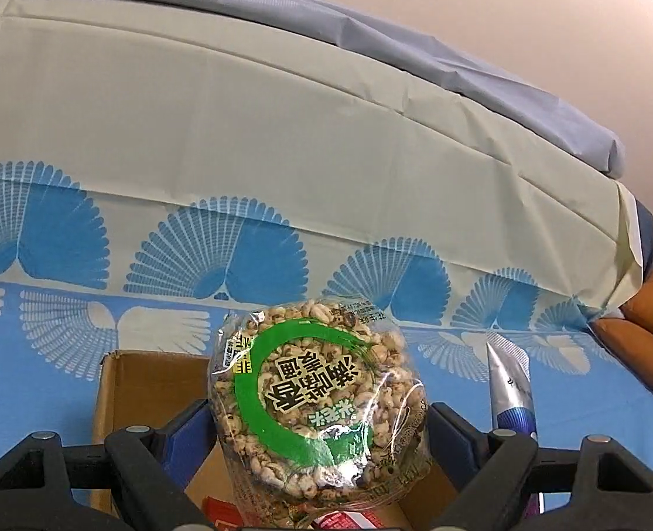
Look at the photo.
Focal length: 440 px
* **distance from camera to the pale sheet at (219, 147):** 556 mm
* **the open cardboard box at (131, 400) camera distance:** 331 mm
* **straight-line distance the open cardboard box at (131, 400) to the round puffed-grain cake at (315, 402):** 263 mm
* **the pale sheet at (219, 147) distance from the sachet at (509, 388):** 483 mm
